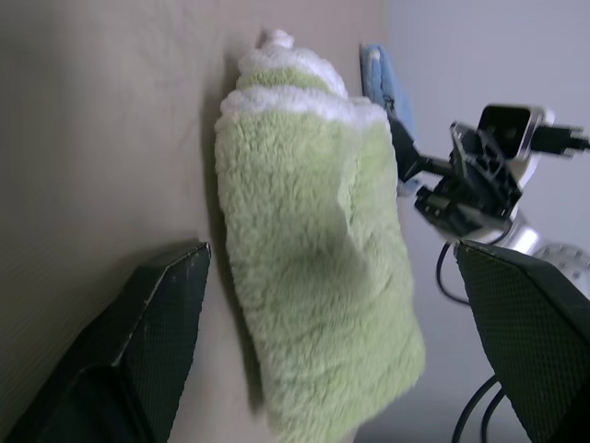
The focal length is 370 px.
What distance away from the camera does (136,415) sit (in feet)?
0.20

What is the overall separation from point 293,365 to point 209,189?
57 millimetres

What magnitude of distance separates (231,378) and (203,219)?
0.159 ft

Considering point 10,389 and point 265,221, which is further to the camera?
point 265,221

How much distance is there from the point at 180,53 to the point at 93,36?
0.03 m

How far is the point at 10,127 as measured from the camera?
0.06 metres

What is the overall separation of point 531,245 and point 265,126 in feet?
0.90

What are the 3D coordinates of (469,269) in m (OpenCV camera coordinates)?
(0.046, 0.012, 0.095)

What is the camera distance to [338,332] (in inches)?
4.47

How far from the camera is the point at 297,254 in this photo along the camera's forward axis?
0.10 meters

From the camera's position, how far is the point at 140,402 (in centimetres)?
6.3

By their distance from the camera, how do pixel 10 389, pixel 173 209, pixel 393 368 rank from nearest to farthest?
pixel 10 389 < pixel 173 209 < pixel 393 368

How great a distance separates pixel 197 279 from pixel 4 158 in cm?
4.5

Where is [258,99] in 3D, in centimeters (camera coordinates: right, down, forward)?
(-1.0, -3.5, 10.3)

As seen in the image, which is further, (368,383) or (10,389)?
(368,383)

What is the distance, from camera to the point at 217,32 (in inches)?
4.40

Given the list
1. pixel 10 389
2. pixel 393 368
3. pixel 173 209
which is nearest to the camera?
pixel 10 389

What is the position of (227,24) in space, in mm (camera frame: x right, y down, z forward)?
(-22, -65, 118)

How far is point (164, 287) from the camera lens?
0.07m

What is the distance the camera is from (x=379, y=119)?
0.15m

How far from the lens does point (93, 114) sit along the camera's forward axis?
7.2 centimetres

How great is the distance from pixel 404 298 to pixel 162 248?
3.89 inches

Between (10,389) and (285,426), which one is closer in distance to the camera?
(10,389)
